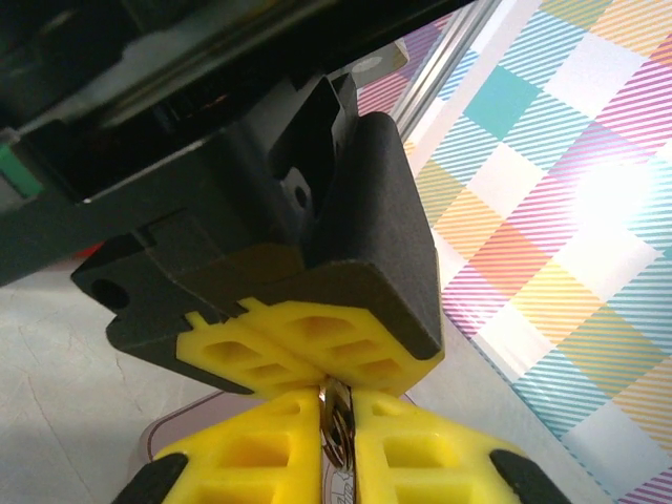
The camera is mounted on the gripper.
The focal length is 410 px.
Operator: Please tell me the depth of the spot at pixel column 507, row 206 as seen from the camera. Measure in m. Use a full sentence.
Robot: The camera depth at the spot at pixel column 507, row 206 is 0.626 metres.
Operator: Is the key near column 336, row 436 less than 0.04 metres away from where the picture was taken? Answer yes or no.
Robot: No.
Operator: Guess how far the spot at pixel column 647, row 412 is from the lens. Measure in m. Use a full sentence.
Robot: The range from the camera to the spot at pixel column 647, row 412 is 0.500 metres.
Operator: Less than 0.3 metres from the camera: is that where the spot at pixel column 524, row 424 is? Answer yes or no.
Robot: No.
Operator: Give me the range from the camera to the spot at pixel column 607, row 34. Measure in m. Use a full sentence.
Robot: The spot at pixel column 607, row 34 lies at roughly 0.547 metres from the camera.
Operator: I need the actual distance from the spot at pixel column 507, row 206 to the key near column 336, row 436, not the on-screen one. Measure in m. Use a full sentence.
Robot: The distance of the spot at pixel column 507, row 206 from the key near column 336, row 436 is about 0.612 metres.
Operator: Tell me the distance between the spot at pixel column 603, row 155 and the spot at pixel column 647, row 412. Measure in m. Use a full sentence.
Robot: A straight line from the spot at pixel column 603, row 155 to the spot at pixel column 647, row 412 would be 0.328 metres long.
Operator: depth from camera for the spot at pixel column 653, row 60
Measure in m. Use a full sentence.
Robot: From where the picture was taken, the spot at pixel column 653, row 60 is about 0.514 metres away.
